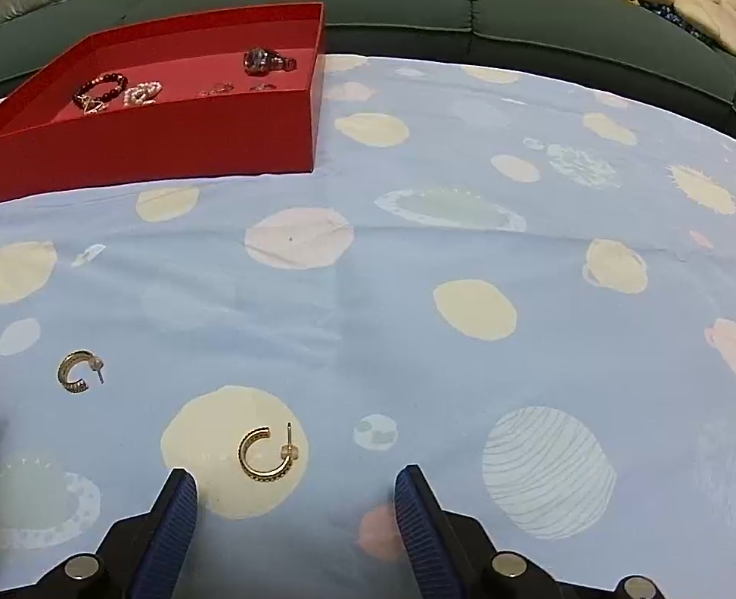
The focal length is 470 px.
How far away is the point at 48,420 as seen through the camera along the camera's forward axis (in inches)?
5.42

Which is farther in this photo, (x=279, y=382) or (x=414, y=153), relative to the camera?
(x=414, y=153)

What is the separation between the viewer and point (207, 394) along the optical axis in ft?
0.494

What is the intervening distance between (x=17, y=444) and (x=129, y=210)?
137 mm

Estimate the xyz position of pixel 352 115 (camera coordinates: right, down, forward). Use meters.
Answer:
(-0.007, -0.123, 0.294)

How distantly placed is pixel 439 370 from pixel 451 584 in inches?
3.65

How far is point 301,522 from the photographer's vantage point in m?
0.123

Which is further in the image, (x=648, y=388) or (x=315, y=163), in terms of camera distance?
(x=315, y=163)

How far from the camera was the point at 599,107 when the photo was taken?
35.0 centimetres

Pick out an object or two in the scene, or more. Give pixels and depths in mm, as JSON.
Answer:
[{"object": "red tray", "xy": [156, 162], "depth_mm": 231}]

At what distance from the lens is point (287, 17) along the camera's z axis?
0.375 metres

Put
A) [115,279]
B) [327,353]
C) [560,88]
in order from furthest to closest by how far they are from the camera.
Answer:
1. [560,88]
2. [115,279]
3. [327,353]

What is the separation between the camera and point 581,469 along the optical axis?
13.8cm

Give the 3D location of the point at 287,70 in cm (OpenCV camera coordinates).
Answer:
(-6.0, -19.5, 35.5)

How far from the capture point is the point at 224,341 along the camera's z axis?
166mm

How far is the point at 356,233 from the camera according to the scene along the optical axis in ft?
0.691

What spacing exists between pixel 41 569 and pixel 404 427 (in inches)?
5.07
